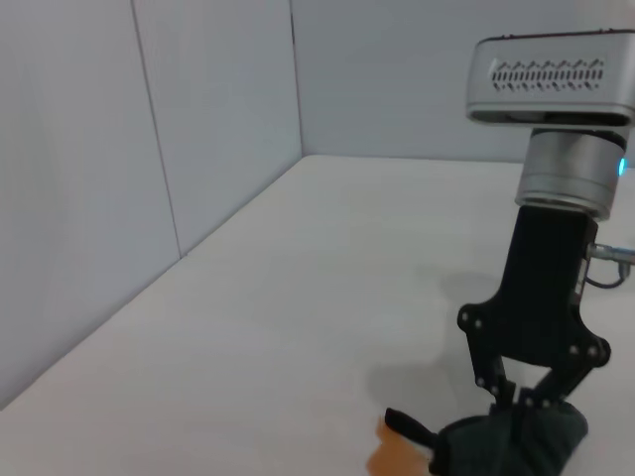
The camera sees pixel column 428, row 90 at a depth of 91 centimetres.
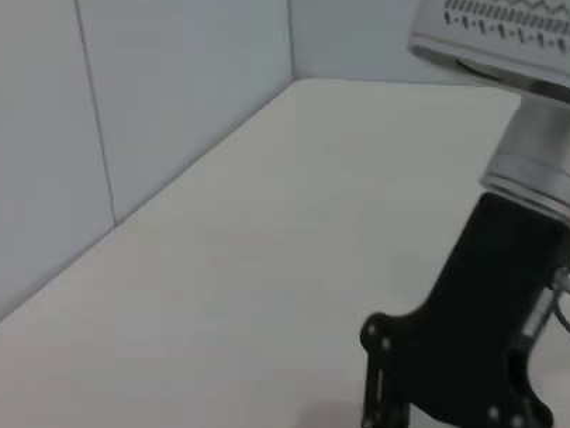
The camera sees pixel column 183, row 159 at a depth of 79 centimetres.
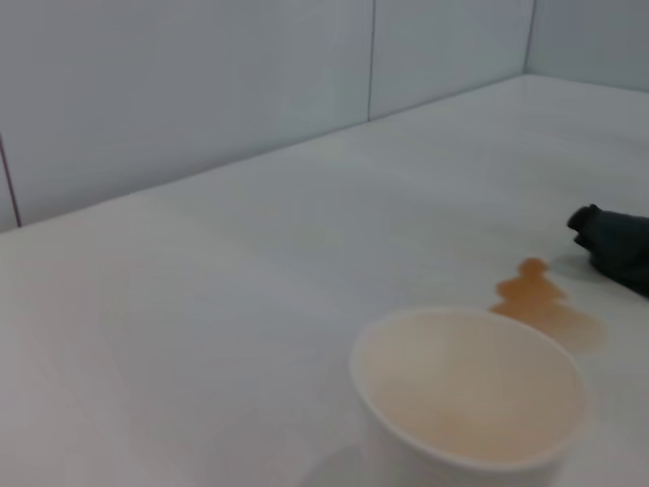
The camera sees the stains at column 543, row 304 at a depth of 38 centimetres.
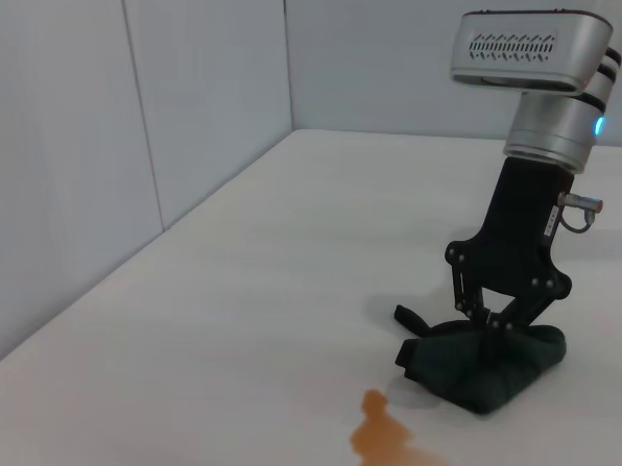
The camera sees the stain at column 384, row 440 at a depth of 43 centimetres.
